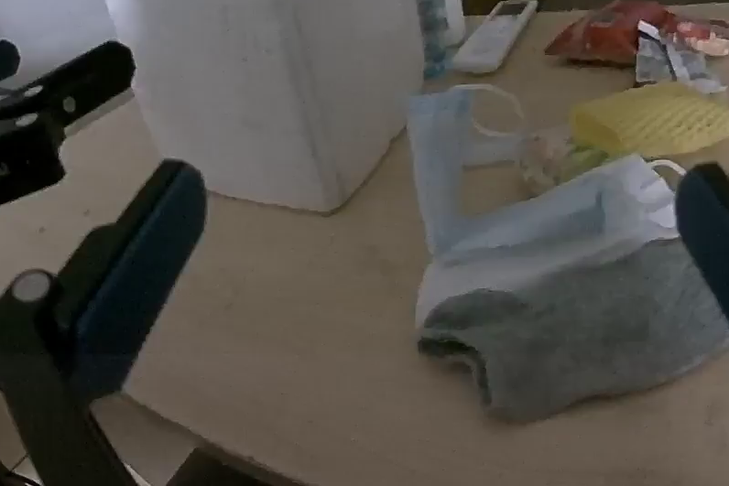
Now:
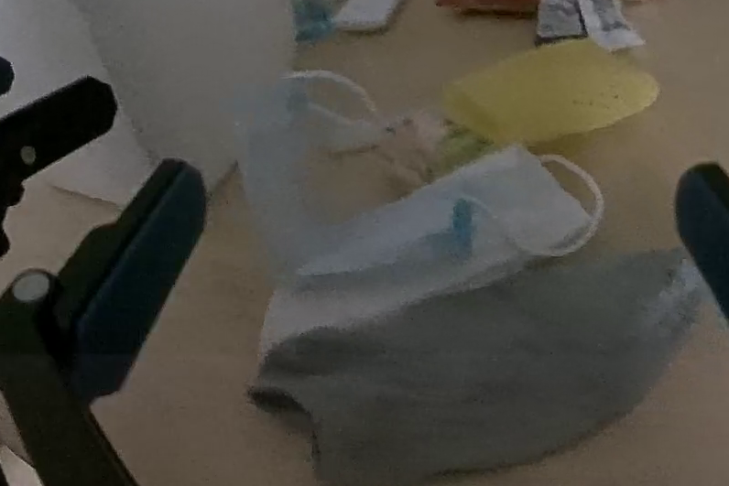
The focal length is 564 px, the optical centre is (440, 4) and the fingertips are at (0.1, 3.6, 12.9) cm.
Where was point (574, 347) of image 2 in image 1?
[687, 303]
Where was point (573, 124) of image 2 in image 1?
[674, 144]
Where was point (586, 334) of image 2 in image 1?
[696, 294]
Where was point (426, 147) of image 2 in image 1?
[554, 159]
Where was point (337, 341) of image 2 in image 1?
[493, 299]
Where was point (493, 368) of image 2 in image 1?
[625, 317]
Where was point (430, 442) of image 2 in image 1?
[575, 373]
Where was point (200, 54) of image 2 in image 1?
[359, 73]
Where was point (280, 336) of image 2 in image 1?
[441, 296]
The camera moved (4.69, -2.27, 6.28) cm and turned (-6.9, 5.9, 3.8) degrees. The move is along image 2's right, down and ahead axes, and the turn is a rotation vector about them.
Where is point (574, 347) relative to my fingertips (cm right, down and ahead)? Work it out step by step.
Same point in image 1: (687, 303)
Lens distortion: significant, but it mostly cancels in the depth
Without the rotation = (687, 303) rotated by (6.9, -5.9, -3.8) degrees = (625, 198)
Shift in y = 198 - 347 = -149 px
Pixels from centre = 198 - 4 = 194 px
Depth = (focal length * move down - pixels from centre * move ahead) / shift = (564 * (-2.27) - 194 * 6.28) / (-149) = (-1280.28 - 1218.32) / (-149) = -2498.6 / (-149) = 16.8 cm
Right of the camera ≈ 4.8 cm
Down from the camera ≈ 12.2 cm
From the fingertips = (right, down, depth) - fingertips = (4.8, 12.2, 16.8) - (0.1, 3.6, 12.9) = (4.7, 8.6, 3.9) cm
Is that point where the fingertips would close? no
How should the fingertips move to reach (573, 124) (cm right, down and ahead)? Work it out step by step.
Same point in image 1: (674, 144)
Lens distortion: too large to triangulate
Depth by eye ≈ 26.9 cm
Right of the camera ≈ 6.6 cm
Down from the camera ≈ 5.9 cm
From the fingertips = (right, down, depth) - fingertips = (6.6, 5.9, 26.9) - (0.1, 3.6, 12.9) = (6.5, 2.3, 14.0) cm
Is that point where the fingertips would close? no
